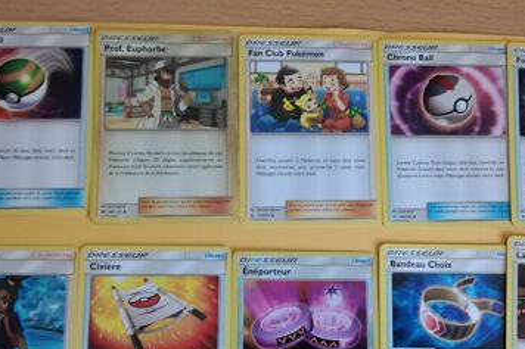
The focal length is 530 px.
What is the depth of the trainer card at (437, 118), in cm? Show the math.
Opposite edges: (447, 39), (447, 222)
Actual size ≈ 8.4 cm
Size in pixels = 222 - 39 = 183 px
Distance from the camera = focal length * actual size / size in pixels = 530 * 8.4 / 183 = 24.3 cm
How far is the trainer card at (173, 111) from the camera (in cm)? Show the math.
Opposite edges: (162, 26), (162, 217)
Actual size ≈ 8.5 cm
Size in pixels = 217 - 26 = 191 px
Distance from the camera = focal length * actual size / size in pixels = 530 * 8.5 / 191 = 23.6 cm
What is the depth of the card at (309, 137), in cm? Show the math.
Opposite edges: (306, 30), (306, 221)
Actual size ≈ 8.6 cm
Size in pixels = 221 - 30 = 191 px
Distance from the camera = focal length * actual size / size in pixels = 530 * 8.6 / 191 = 23.9 cm
